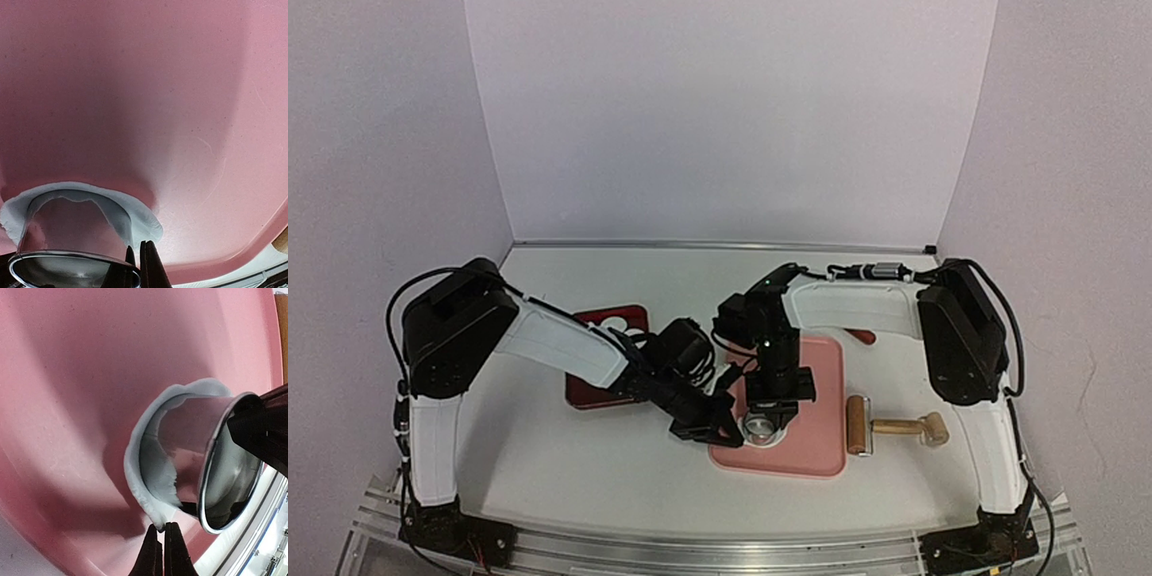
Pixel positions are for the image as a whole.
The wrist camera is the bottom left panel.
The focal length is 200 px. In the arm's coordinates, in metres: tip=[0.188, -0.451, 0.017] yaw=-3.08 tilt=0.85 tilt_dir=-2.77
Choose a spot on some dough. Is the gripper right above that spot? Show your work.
Dough: at (137, 468)
Going straight down, the gripper lands at: (155, 524)
Error right in the image ≈ -0.012 m
Error up in the image ≈ 0.038 m
Image right, in the arm's axes = (cos(yaw), sin(yaw)) = (cos(-3.08), sin(-3.08)) = (-0.998, -0.062)
Image up, in the arm's axes = (-sin(yaw), cos(yaw)) = (0.062, -0.998)
Move = error right × image right + error up × image up = -0.012 × (-0.998, -0.062) + 0.038 × (0.062, -0.998) = (0.014, -0.037) m
Goal = tip + move = (0.188, -0.451) + (0.014, -0.037) = (0.202, -0.488) m
Length of the move = √(0.014² + (-0.037)²) = 0.040 m
Lined up (within 0.02 m)? 0.040 ≥ 0.02, so no
